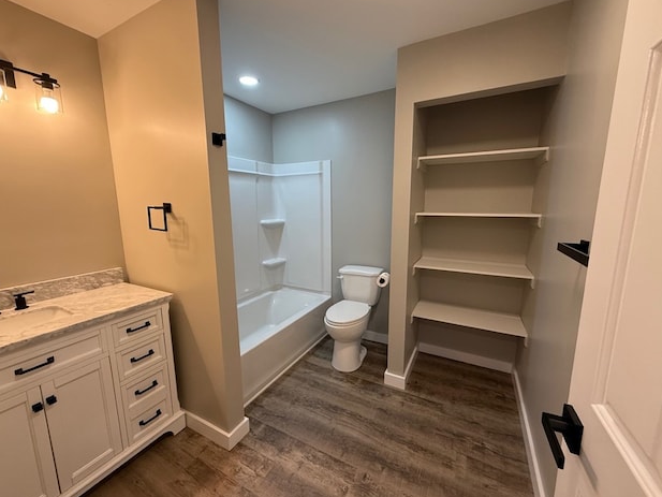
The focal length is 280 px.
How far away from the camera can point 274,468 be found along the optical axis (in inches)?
61.3

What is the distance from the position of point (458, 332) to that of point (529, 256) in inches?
35.3

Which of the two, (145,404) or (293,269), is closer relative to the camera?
(145,404)

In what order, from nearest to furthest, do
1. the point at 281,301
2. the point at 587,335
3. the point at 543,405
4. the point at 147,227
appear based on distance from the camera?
the point at 587,335, the point at 543,405, the point at 147,227, the point at 281,301

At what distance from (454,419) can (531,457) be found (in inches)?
17.3

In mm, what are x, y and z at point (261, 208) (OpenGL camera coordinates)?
(-790, 451, -3102)

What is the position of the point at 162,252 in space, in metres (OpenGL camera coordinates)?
(-1.06, -0.02, -1.72)

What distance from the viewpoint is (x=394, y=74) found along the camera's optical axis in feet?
7.38

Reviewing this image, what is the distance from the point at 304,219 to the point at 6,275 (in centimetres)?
228

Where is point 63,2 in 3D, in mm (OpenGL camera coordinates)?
(-1398, 1286, -1407)

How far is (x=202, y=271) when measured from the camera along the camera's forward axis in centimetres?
156

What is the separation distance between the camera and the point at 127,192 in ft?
5.98

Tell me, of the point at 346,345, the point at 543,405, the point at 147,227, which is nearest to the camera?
the point at 543,405

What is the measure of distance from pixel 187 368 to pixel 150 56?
1.86 meters

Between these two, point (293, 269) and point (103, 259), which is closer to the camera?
point (103, 259)

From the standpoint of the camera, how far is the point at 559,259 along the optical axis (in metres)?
1.37

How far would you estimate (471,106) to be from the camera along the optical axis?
2183 mm

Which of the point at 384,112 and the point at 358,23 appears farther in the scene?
the point at 384,112

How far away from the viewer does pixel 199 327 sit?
1.65 metres

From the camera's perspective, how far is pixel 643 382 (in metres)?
0.42

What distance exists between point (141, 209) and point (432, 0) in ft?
6.78

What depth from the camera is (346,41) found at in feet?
5.82

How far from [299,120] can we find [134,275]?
2.19m
